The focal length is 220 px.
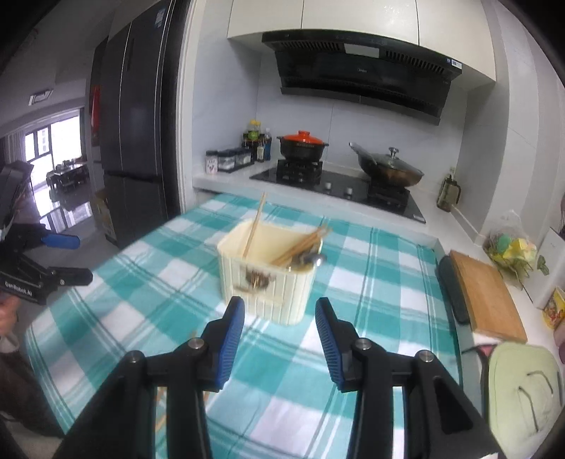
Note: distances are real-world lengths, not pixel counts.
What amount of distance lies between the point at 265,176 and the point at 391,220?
0.57 m

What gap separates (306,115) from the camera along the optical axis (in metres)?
1.10

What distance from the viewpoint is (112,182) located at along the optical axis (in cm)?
114.1

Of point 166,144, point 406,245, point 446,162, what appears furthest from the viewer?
point 446,162

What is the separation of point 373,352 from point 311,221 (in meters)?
0.66

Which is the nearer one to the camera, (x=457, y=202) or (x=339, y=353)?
(x=339, y=353)

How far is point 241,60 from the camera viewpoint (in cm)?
85.3

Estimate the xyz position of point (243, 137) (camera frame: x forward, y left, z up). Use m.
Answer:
(1.144, 0.207, 0.623)

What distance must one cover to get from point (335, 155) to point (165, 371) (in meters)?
1.29

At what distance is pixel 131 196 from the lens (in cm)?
109.0

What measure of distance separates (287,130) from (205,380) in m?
1.35

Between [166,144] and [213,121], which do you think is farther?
[213,121]

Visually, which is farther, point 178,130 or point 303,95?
point 303,95

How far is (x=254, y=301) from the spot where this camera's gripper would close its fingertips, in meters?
0.24

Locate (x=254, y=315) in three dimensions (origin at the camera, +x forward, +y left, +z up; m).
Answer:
(0.381, 0.045, -0.130)

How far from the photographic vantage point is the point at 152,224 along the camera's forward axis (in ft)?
3.60

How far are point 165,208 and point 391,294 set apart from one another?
1.04m

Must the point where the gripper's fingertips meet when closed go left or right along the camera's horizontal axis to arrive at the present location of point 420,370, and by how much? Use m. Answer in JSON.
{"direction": "right", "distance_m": 0.052}

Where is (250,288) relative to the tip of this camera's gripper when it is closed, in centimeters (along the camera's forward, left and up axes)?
(21.8, 4.8, -3.6)

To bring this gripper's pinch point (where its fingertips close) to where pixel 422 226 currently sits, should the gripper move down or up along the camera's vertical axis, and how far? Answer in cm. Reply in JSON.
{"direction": "up", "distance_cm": 10.0}

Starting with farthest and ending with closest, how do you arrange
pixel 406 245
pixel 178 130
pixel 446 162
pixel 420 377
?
1. pixel 446 162
2. pixel 178 130
3. pixel 406 245
4. pixel 420 377

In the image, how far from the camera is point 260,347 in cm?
32.6

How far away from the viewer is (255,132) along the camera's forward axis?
1131 millimetres

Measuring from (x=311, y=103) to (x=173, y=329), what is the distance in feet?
4.13

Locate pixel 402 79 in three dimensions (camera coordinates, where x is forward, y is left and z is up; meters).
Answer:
(0.664, -0.576, 0.767)

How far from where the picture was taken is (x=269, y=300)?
34.7 centimetres

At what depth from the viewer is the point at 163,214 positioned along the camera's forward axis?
39.58 inches
